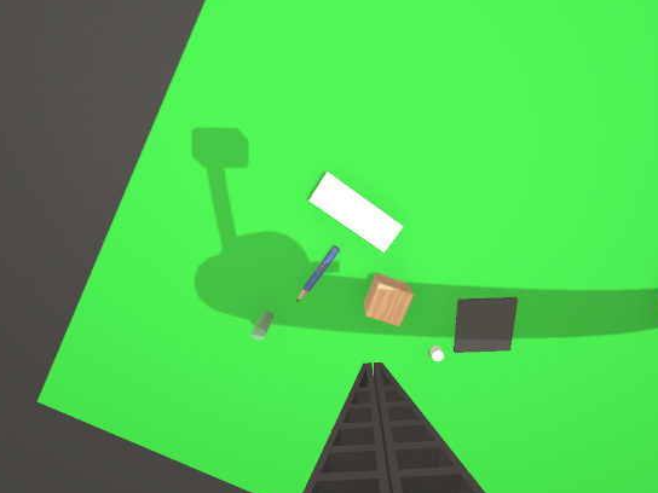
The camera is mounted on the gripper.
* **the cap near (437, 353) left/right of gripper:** right
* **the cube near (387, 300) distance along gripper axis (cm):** 21
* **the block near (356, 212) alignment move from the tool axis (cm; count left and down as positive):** 0, -5
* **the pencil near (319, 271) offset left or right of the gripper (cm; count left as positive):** 5
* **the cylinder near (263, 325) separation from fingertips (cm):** 26
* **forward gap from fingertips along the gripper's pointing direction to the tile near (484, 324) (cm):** 25
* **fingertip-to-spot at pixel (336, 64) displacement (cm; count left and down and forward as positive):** 2, -20, 27
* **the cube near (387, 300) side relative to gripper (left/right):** right
